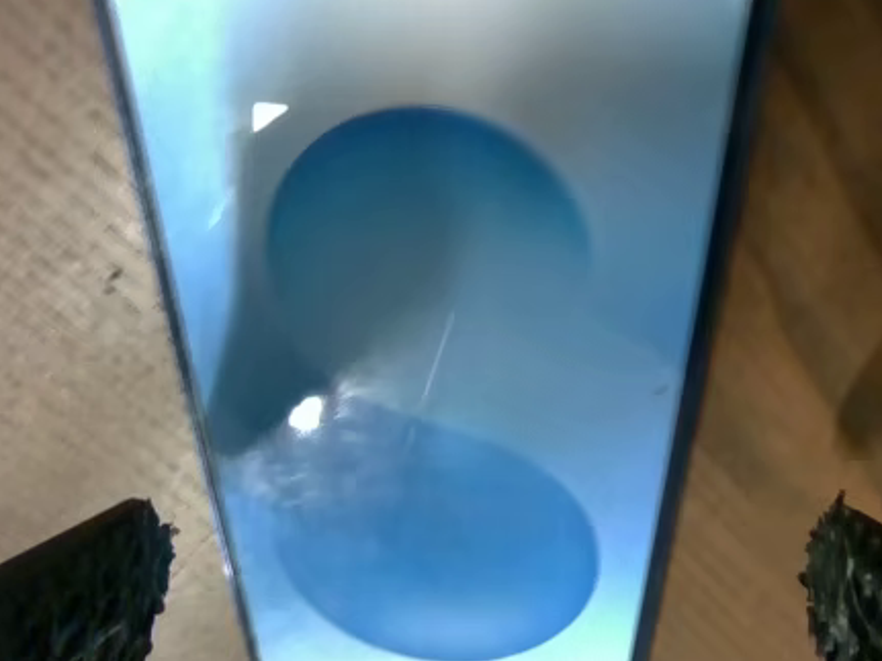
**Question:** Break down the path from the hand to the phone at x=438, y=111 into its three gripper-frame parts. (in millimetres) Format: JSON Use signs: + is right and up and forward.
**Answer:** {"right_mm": -5, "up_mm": 58, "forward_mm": 11}

